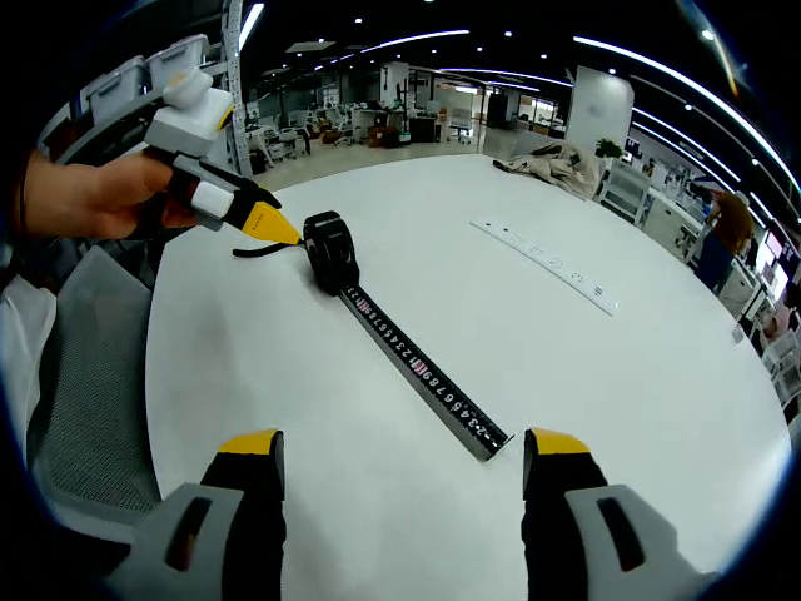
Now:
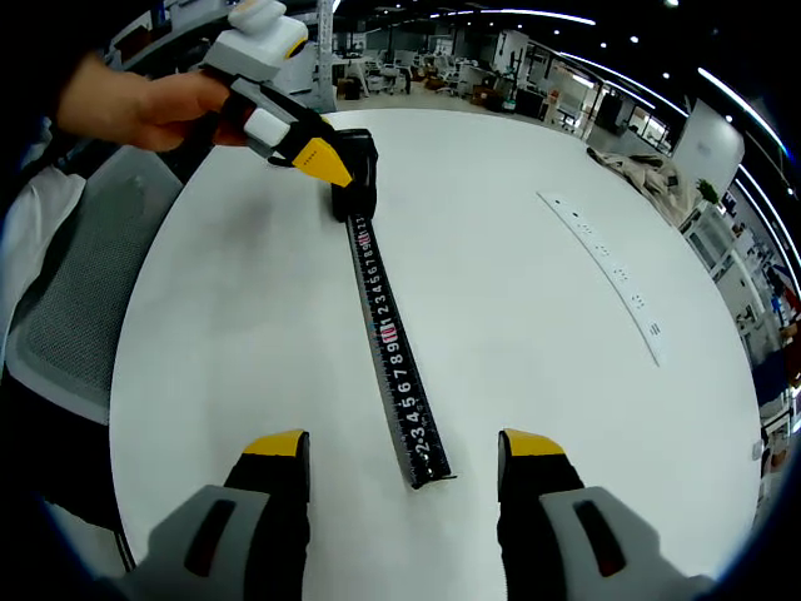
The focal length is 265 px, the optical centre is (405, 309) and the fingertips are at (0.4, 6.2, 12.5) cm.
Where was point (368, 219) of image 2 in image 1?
[357, 287]
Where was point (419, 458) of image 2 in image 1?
[483, 438]
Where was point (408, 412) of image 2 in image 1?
[460, 412]
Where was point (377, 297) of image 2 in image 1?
[397, 345]
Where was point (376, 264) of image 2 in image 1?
[383, 322]
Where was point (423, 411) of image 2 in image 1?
[469, 407]
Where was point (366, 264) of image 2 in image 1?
[375, 324]
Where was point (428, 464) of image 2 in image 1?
[490, 440]
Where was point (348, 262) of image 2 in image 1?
[358, 327]
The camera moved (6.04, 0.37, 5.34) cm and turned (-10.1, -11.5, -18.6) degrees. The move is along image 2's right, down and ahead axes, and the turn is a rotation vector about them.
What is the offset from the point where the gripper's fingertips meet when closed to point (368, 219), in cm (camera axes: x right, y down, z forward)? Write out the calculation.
In image 1: (357, 287)
Lens distortion: small
Without the rotation = (357, 287) rotated by (10.1, 11.5, 18.6) degrees = (427, 234)
Disparity in x = 427 - 368 = 59 px
Pixels from centre = 427 - 405 = 22 px
Depth = (focal length * move right - pixels from centre * move ahead) / disparity = (265 * 6.04 - 22 * 5.34) / 59 = (1600.6 - 117.48) / 59 = 1483.12 / 59 = 25.1 cm
Right of the camera: about -3.6 cm
Down from the camera: about -8.9 cm
From the fingertips = (right, down, depth) - fingertips = (-3.6, -8.9, 25.1) - (0.4, 6.2, 12.5) = (-4.0, -15.1, 12.6) cm
Between the fingers? no
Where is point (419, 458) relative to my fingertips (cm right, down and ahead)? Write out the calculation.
In image 1: (483, 438)
Lens distortion: significant, but it mostly cancels in the depth
Without the rotation = (483, 438) rotated by (10.1, 11.5, 18.6) degrees = (497, 417)
Disparity in x = 497 - 419 = 78 px
Pixels from centre = 497 - 405 = 92 px
Depth = (focal length * move right - pixels from centre * move ahead) / disparity = (265 * 6.04 - 92 * 5.34) / 78 = (1600.6 - 491.28) / 78 = 1109.32 / 78 = 14.2 cm
Right of the camera: about 0.9 cm
Down from the camera: about 9.0 cm
From the fingertips = (right, down, depth) - fingertips = (0.9, 9.0, 14.2) - (0.4, 6.2, 12.5) = (0.5, 2.8, 1.7) cm
Between the fingers? no
